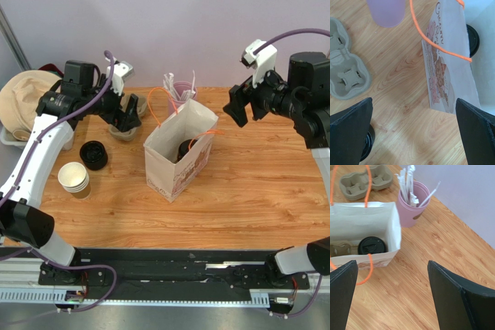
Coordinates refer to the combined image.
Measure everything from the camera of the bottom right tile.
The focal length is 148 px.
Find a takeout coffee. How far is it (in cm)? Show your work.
Pixel: (371, 245)
Edge pixels: (357, 246), (385, 243)
Apparent size = √((385 − 357)² + (246 − 243)²) = 28 px
Physical size ≈ 7.9 cm
Distance = focal length × physical size / apparent size = 148 × 7.9 / 28 = 41.8 cm
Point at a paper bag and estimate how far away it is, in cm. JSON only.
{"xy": [345, 221], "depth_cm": 39.3}
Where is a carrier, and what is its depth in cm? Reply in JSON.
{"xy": [334, 248], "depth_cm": 48.0}
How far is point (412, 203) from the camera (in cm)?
46.0
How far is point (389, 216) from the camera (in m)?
0.39
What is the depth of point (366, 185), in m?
0.58
